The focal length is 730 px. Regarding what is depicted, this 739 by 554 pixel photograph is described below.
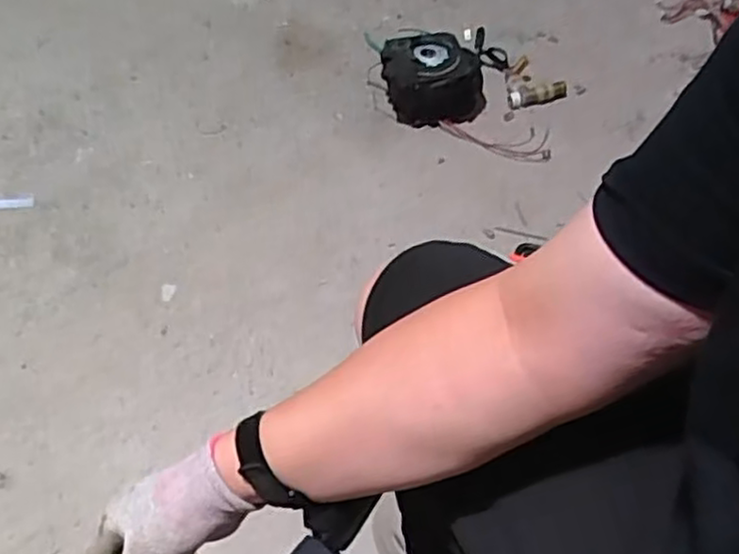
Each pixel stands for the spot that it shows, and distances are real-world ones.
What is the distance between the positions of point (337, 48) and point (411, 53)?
24.7 cm

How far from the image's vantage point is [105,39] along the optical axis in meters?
1.576

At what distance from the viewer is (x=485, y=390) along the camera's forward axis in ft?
1.395

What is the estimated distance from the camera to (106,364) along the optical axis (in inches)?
42.44

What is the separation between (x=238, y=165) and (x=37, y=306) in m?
0.415

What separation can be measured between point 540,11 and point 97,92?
93.5cm

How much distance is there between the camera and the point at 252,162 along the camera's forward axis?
4.288 feet

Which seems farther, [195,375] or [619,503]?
[195,375]

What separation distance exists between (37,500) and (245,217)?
540 mm

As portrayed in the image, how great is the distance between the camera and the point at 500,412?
0.423 m

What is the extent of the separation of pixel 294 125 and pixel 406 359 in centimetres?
97.5

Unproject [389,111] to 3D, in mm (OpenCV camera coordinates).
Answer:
(39, -315, 1383)

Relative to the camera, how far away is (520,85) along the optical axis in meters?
1.399

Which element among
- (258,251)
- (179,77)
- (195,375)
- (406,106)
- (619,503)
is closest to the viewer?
(619,503)

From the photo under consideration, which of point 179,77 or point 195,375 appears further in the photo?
point 179,77

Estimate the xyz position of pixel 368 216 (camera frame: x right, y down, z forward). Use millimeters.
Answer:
(-2, -105, 1253)

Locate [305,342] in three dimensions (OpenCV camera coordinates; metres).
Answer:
(-0.095, 0.098, 1.083)

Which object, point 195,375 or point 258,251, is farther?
point 258,251

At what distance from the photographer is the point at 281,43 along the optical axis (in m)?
1.538

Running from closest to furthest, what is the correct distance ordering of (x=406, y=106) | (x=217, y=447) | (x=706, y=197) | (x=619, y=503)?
(x=706, y=197)
(x=619, y=503)
(x=217, y=447)
(x=406, y=106)

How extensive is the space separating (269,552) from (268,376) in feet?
0.929

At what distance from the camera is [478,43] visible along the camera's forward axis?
4.868 ft

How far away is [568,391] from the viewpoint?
1.333 ft
